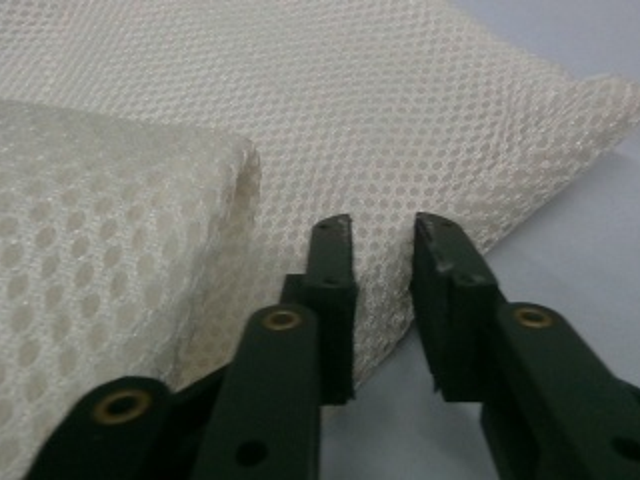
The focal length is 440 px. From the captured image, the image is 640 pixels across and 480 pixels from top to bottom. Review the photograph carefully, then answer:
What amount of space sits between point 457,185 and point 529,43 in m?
0.084

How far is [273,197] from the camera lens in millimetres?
146

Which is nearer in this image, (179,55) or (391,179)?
(391,179)

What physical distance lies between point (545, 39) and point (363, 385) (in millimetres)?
151

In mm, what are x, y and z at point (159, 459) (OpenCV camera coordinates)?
(-20, 27, 55)

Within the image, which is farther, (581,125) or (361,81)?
(361,81)

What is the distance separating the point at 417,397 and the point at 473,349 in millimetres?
45

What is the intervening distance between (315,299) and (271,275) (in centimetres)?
5.5

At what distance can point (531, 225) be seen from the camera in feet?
0.387

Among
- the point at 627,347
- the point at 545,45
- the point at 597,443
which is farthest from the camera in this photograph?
the point at 545,45

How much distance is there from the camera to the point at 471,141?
133 millimetres

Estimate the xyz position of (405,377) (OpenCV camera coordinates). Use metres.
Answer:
(0.021, 0.034, 0.105)

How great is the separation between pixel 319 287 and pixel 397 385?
4.5 centimetres

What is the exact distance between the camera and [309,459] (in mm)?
49

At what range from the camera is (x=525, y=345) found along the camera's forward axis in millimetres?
62

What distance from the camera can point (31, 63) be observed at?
0.215 meters

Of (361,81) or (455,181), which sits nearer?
(455,181)

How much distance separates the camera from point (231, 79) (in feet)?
0.590

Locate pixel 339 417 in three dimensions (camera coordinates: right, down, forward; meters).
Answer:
(0.005, 0.047, 0.114)

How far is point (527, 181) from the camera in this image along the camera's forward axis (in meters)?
0.109

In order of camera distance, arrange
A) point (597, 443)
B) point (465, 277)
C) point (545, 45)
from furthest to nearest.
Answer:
point (545, 45) → point (465, 277) → point (597, 443)

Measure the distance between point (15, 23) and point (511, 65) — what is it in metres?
0.225

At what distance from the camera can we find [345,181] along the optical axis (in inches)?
5.39
